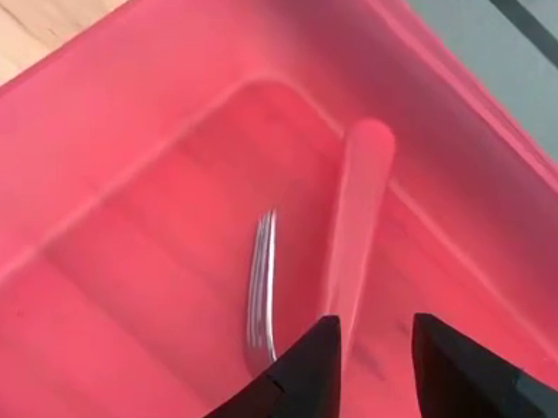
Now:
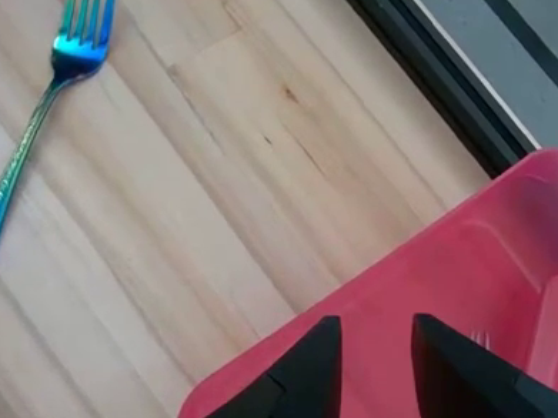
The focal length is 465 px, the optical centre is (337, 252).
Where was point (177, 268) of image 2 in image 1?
out of view
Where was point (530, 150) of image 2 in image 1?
out of view
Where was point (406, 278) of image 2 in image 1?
[169, 155]
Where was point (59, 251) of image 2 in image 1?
out of view
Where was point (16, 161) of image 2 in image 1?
out of view
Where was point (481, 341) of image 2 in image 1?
[283, 219]
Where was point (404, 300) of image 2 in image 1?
[170, 183]
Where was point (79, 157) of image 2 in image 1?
out of view
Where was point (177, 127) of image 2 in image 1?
out of view
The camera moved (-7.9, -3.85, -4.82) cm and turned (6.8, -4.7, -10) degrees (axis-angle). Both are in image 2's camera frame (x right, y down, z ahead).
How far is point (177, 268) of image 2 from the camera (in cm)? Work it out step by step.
In image 1: out of view, so can't triangulate
Depth ~ 21.3 cm
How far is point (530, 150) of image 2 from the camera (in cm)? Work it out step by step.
In image 1: out of view, so can't triangulate
Depth ~ 24.7 cm
